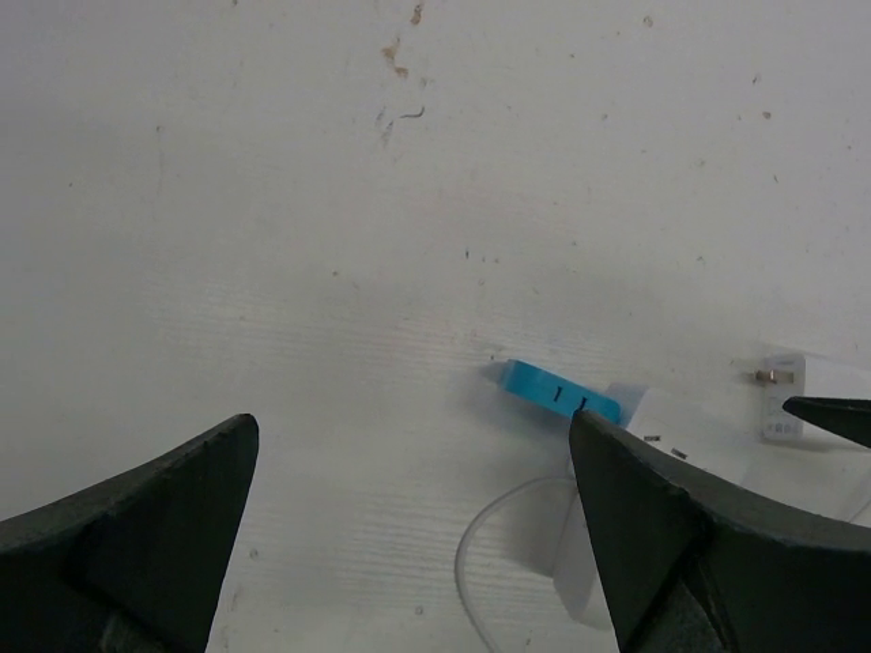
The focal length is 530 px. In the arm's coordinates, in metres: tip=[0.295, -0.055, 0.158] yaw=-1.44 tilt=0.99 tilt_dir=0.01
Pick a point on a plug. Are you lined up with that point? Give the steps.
Plug: pixel (558, 392)
Going straight down, the gripper lands at: (377, 411)
Error right in the picture ≈ 0.080 m
Error up in the picture ≈ 0.010 m
Picture right, in the arm's axes = (cos(yaw), sin(yaw)) = (cos(-1.44), sin(-1.44)) = (0.130, -0.991)
Picture up, in the arm's axes = (-sin(yaw), cos(yaw)) = (0.991, 0.130)
Move = error right * picture right + error up * picture up = 0.080 * (0.130, -0.991) + 0.010 * (0.991, 0.130) = (0.020, -0.078) m
New position = tip + move = (0.295, -0.055) + (0.020, -0.078) = (0.315, -0.133) m
Distance to move = sqrt(0.020^2 + (-0.078)^2) = 0.081 m
Lined up (within 0.02 m)? 0.081 >= 0.02, so no
